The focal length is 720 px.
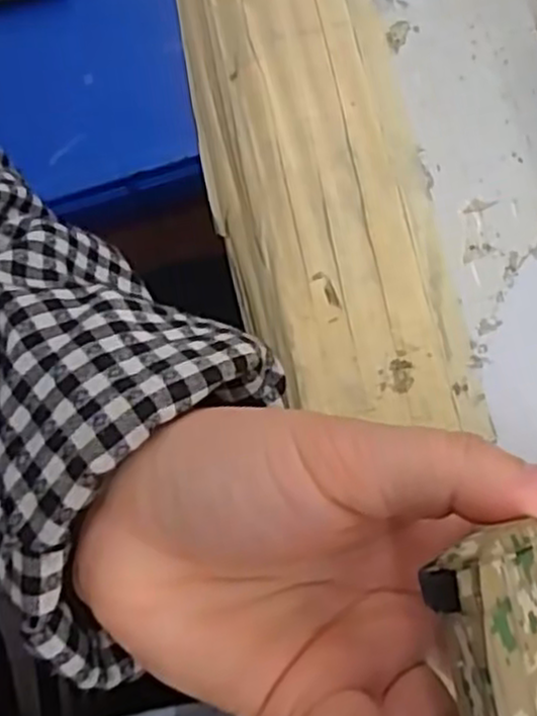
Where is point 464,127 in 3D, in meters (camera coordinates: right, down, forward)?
(0.074, -0.088, 0.256)

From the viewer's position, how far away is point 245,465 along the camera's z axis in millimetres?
182

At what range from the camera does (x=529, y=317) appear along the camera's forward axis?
0.243m

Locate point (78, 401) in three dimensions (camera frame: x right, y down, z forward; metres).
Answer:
(-0.045, 0.008, 0.196)

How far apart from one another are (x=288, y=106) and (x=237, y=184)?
35 mm

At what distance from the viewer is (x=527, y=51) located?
0.259m

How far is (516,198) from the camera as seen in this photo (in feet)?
0.817

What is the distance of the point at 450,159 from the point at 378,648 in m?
0.161

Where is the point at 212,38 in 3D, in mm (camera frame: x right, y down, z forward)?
(-22, -126, 274)

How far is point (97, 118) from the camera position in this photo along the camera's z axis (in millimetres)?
546

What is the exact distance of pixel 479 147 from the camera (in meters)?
0.254

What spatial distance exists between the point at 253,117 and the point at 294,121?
0.64 inches

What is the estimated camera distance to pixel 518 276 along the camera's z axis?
0.804 feet

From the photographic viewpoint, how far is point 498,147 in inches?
9.99

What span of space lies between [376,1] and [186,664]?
9.22 inches

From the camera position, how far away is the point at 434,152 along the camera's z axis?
25.6cm
